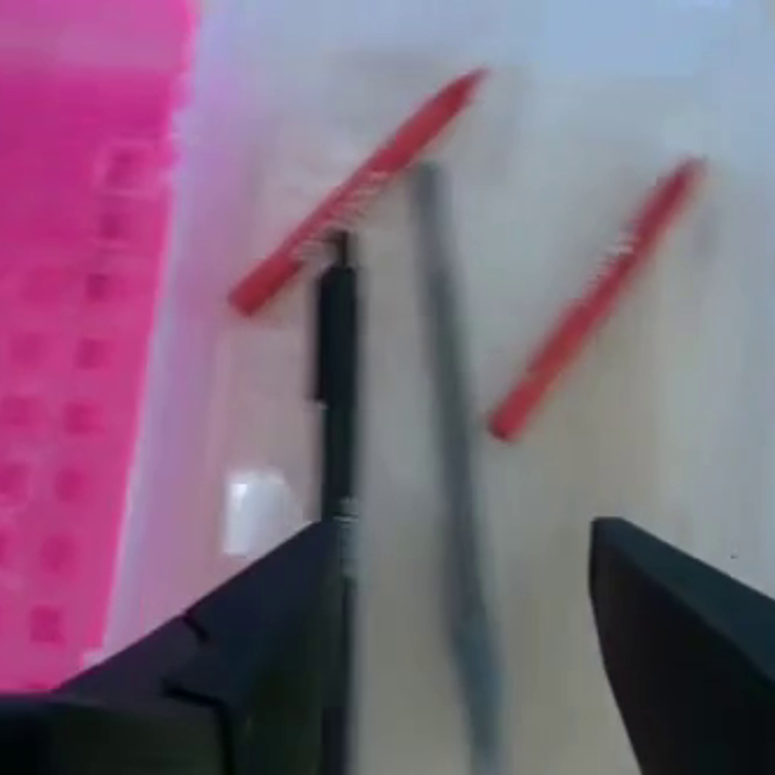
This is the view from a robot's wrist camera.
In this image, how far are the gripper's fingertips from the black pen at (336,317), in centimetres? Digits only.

9.3

